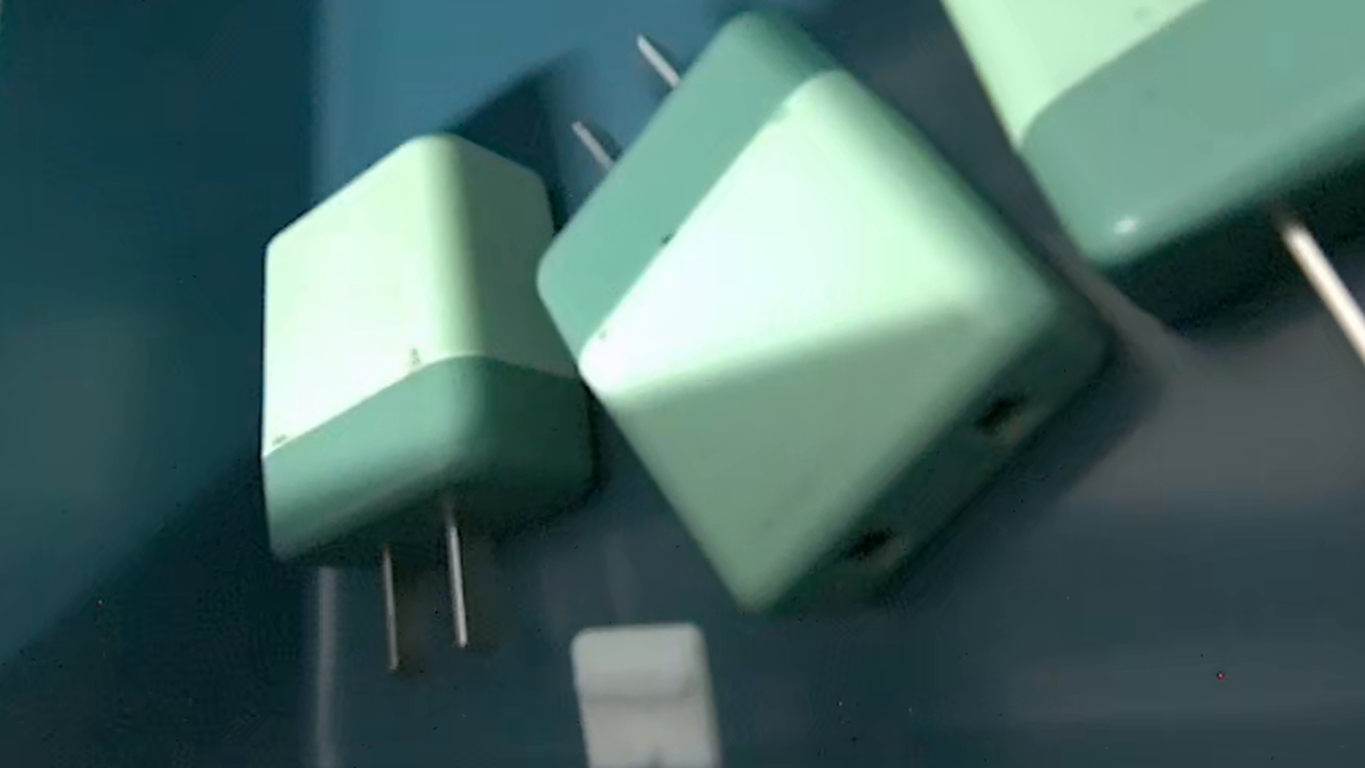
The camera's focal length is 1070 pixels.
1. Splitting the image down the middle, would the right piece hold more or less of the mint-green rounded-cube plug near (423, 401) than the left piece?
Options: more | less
less
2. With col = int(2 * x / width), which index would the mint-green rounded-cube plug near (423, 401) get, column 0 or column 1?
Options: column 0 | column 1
column 0
